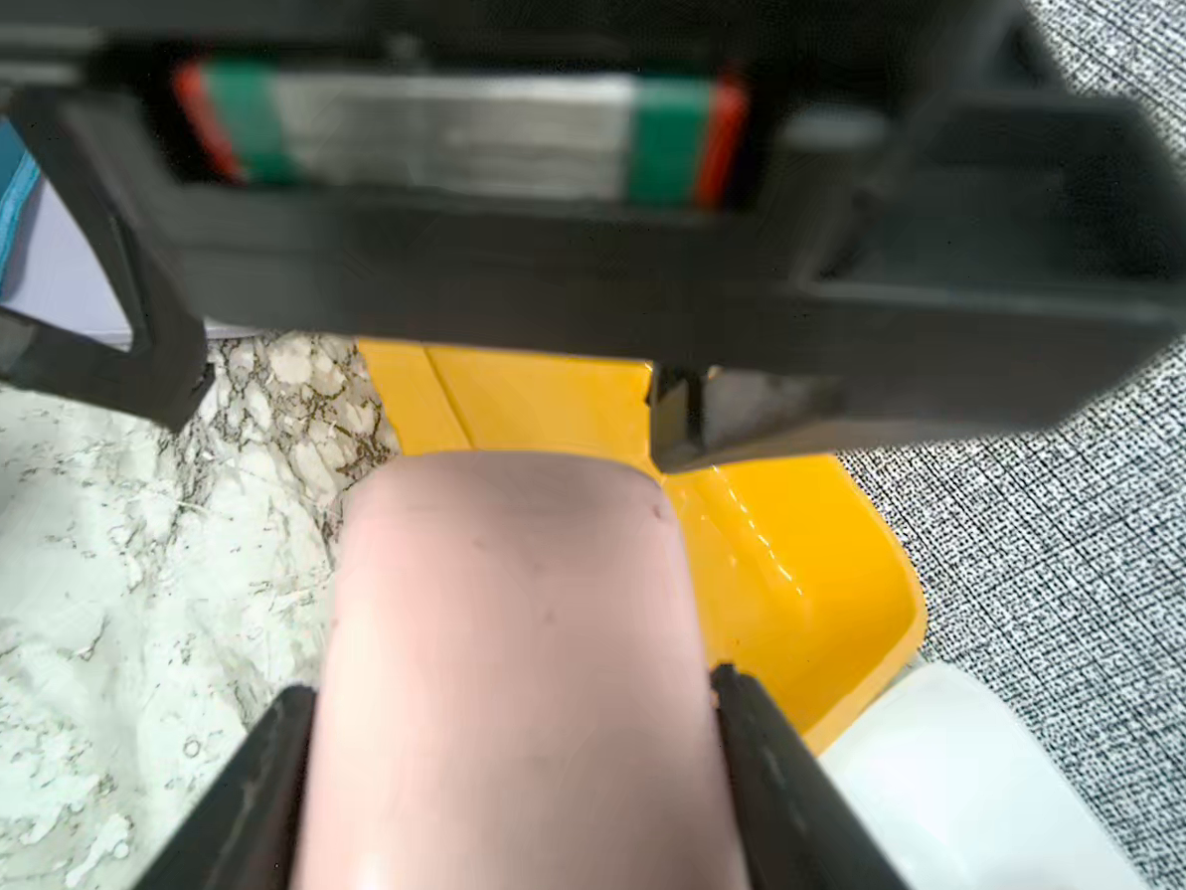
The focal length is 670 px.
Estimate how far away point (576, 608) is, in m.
0.083
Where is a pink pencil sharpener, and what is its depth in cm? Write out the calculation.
Location: (508, 701)
Opposite edges: (317, 708), (713, 708)
Apparent size = 713 - 317 = 396 px
Real size: about 4.8 cm
Distance = focal length * real size / apparent size = 670 * 4.8 / 396 = 8.1 cm
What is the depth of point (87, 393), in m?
0.098
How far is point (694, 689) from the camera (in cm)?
8.2
